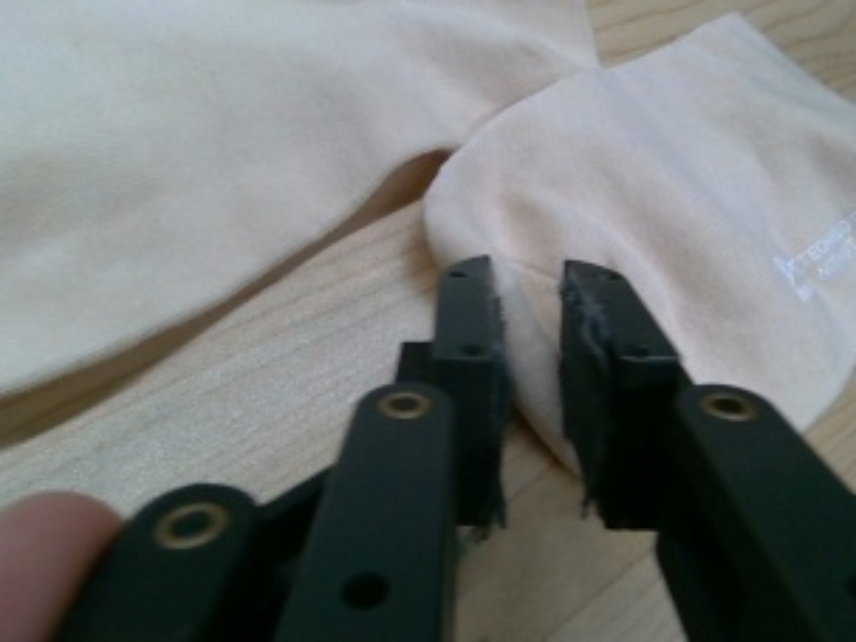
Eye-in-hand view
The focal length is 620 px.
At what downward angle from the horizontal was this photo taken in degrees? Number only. 64
